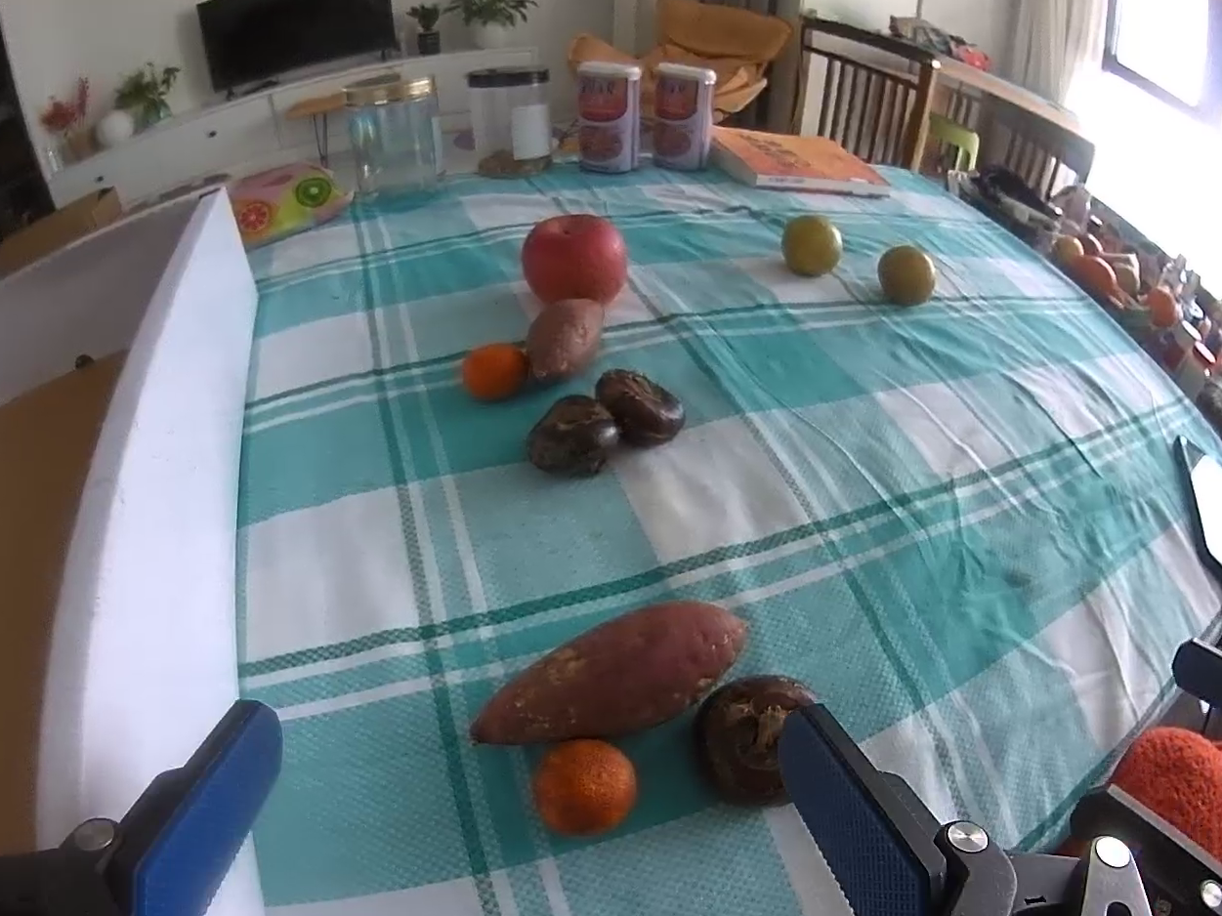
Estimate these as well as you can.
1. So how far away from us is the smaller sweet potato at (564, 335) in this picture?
29.9 centimeters
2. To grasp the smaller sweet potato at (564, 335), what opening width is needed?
3.9 centimeters
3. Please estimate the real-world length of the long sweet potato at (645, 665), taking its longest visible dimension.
9.8 centimeters
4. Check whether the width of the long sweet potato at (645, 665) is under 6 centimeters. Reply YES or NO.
YES
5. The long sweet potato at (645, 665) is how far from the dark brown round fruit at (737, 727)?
3.8 centimeters
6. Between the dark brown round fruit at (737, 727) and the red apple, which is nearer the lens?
the dark brown round fruit
